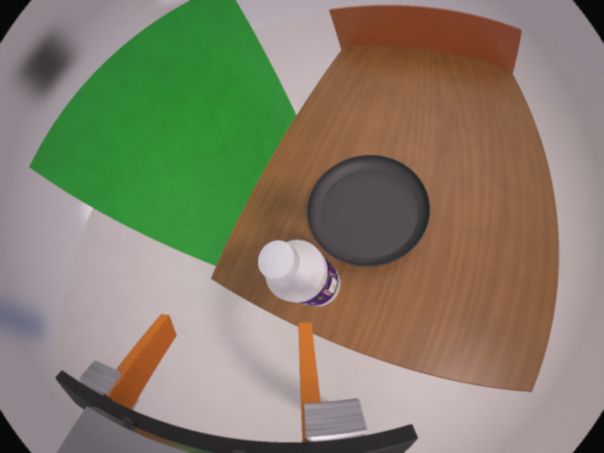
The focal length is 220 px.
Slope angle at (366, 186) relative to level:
0°
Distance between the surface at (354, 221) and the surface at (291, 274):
146 mm
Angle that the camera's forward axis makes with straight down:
30°
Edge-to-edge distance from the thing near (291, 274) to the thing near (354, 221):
8 mm
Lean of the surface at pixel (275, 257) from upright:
90°
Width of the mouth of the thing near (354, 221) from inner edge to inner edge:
159 mm
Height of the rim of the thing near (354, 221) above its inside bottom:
17 mm
